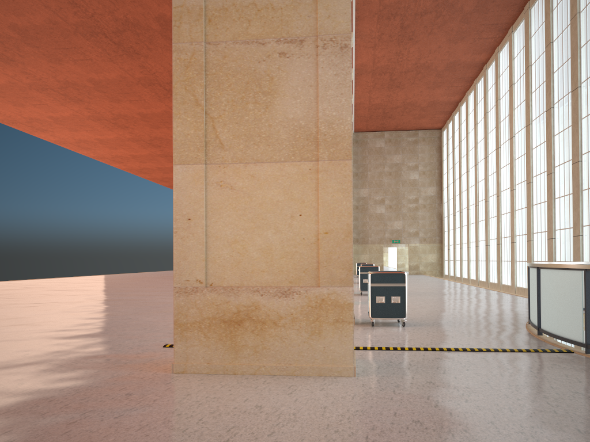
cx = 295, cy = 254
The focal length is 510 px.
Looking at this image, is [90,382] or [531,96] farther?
[531,96]

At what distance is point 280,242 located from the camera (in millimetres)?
8439

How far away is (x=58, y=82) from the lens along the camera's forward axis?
144 feet

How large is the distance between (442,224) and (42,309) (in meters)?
49.0

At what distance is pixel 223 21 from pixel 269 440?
22.2ft

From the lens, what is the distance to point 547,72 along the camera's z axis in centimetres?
2780

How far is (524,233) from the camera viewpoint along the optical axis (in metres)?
32.2

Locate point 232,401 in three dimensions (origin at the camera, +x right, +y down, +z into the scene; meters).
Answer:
(-0.84, 1.98, 6.85)

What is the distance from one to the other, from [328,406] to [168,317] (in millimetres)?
11416

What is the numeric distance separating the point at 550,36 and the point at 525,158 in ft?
23.9

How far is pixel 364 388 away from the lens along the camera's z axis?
24.5 ft

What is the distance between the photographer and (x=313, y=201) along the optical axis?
8.39 meters

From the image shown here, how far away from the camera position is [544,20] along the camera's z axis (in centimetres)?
2855

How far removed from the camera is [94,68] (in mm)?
40768

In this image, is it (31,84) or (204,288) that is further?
(31,84)

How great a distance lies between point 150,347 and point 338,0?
7.80 m

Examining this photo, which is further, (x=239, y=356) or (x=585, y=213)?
(x=585, y=213)

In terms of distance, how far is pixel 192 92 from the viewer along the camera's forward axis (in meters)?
8.61

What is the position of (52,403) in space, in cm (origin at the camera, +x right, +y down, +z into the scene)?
(-324, 199, 683)

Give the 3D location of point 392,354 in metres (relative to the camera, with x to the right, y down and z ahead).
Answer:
(1.94, 1.99, 10.17)

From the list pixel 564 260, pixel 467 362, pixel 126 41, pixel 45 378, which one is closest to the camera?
pixel 45 378

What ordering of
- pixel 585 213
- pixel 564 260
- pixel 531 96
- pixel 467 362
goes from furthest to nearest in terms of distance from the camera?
1. pixel 531 96
2. pixel 564 260
3. pixel 585 213
4. pixel 467 362

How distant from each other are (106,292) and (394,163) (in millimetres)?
40885
